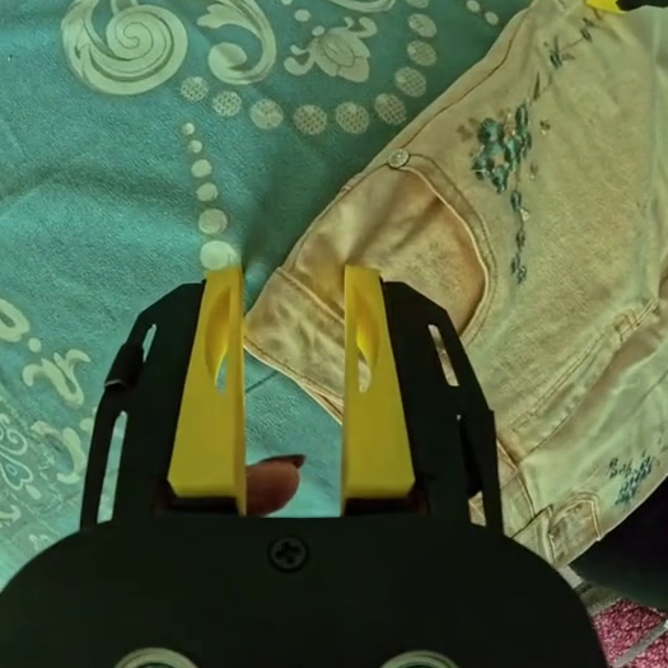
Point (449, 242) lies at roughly eight inches from the camera.
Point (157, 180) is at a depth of seven inches.
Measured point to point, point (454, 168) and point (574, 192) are four inches apart.
